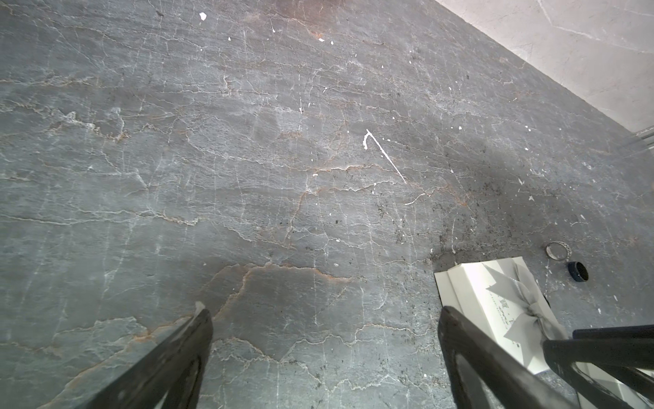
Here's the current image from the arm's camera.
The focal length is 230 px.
sideways move needed to align with the lid at x=502, y=311? -> right 5.4 inches
Along the tool's pointing axis, how far past the tip is the lid at x=502, y=311? -> approx. 2.3 inches
